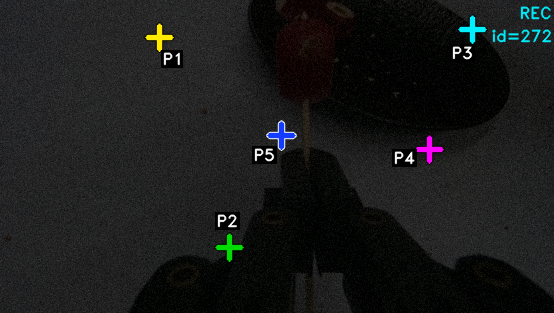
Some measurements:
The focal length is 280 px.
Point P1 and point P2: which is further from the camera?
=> point P1
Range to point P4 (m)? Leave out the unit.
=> 0.188
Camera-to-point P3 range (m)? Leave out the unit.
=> 0.254
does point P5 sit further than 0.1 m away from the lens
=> Yes
